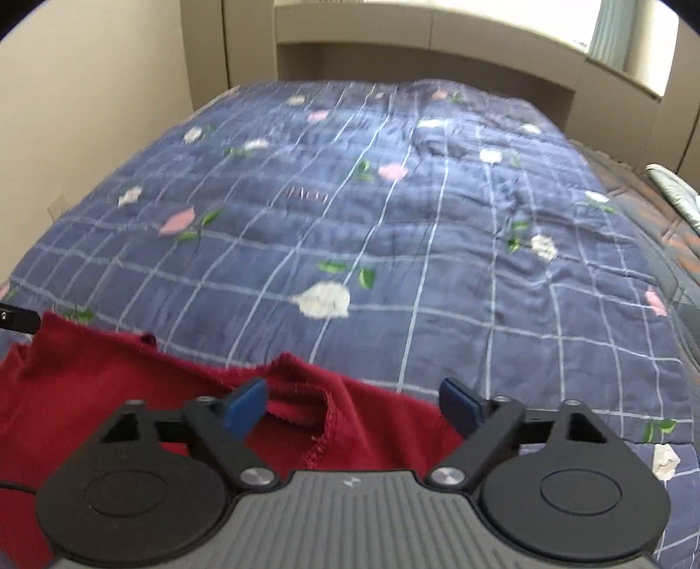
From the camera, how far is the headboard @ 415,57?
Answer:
129.0cm
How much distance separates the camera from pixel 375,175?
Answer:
42.8cm
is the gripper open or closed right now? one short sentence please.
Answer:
the gripper is open, with a wide gap between its two blue-tipped fingers.
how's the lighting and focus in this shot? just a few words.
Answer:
daylight from behind, slightly soft focus
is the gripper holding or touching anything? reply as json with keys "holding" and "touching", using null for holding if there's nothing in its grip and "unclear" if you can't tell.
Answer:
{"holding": null, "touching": "unclear"}
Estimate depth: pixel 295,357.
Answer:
22.0cm
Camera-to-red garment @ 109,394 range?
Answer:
19.1cm
